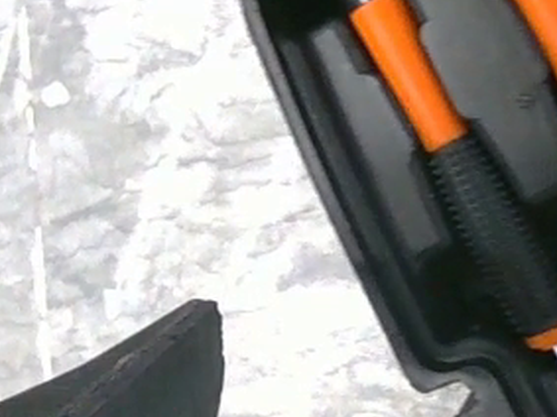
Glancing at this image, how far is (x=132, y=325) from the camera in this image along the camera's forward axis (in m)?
0.240

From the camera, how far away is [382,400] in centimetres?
21.3

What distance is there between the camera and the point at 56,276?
0.247 m

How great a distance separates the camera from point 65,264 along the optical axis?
0.245 metres

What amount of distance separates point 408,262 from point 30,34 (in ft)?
0.401

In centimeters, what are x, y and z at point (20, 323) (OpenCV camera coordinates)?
(-7.1, 3.3, 25.6)

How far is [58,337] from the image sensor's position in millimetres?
252

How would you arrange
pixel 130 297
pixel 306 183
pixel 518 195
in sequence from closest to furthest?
pixel 518 195, pixel 306 183, pixel 130 297

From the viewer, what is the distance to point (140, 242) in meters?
0.234

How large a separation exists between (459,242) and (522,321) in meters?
0.020

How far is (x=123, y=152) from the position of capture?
230 millimetres

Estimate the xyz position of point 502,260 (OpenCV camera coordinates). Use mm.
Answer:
(45, 10, 165)

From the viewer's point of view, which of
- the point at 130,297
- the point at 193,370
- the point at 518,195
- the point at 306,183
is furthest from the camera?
the point at 130,297

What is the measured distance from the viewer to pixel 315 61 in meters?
0.174

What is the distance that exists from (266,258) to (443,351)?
6.3cm

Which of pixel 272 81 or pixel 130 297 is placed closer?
pixel 272 81

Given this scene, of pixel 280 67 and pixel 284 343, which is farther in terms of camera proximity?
pixel 284 343

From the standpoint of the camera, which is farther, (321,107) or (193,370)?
(321,107)

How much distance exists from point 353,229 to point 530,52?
0.049m

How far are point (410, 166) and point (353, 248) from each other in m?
0.020

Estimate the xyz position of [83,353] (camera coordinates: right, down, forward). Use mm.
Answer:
(-53, 40, 249)

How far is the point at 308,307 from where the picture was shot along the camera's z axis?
21.7cm

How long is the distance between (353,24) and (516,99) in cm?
3.7
